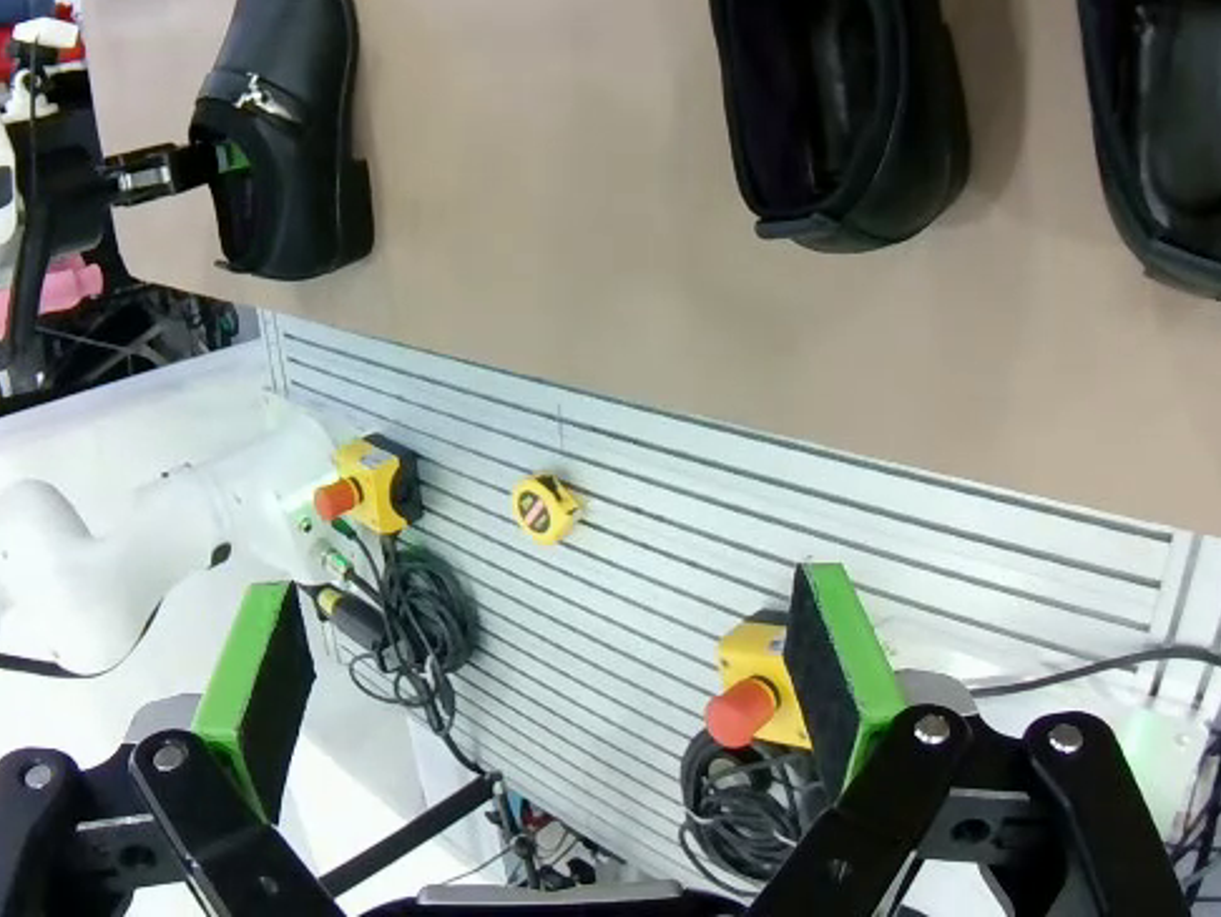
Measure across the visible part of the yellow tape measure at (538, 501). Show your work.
Physical size: about 6.1 cm
Edge pixels: (520, 482), (569, 532)
Size in pixels = sqrt((569 - 520)^2 + (532 - 482)^2) = 70 px
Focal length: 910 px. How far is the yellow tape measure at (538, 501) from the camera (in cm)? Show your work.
Depth = focal length * physical size / size in pixels = 910 * 6.1 / 70 = 79.3 cm
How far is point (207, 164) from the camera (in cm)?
57.2
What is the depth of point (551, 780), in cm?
91.3
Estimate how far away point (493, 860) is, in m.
1.007
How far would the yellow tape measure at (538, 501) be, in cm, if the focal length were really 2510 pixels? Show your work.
Depth = focal length * physical size / size in pixels = 2510 * 6.1 / 70 = 218.7 cm
